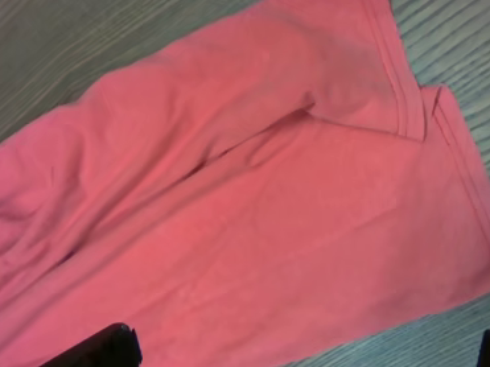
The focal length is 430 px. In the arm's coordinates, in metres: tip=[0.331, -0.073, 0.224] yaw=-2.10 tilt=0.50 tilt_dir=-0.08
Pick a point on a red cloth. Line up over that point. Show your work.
Red cloth: pixel (246, 206)
Where the gripper would land: (381, 244)
Offset right in the image ≈ -0.105 m
Offset up in the image ≈ 0.028 m
Image right, in the arm's axes = (cos(yaw), sin(yaw)) = (cos(-2.10), sin(-2.10)) = (-0.505, -0.863)
Image up, in the arm's axes = (-sin(yaw), cos(yaw)) = (0.863, -0.505)
Move = offset right × image right + offset up × image up = -0.105 × (-0.505, -0.863) + 0.028 × (0.863, -0.505) = (0.077, 0.076) m
Target = tip + move = (0.331, -0.073) + (0.077, 0.076) = (0.408, 0.003) m
Length of the move = √(0.077² + 0.076²) = 0.108 m
Lined up already (within 0.02 m)? 0.108 ≥ 0.02, so no
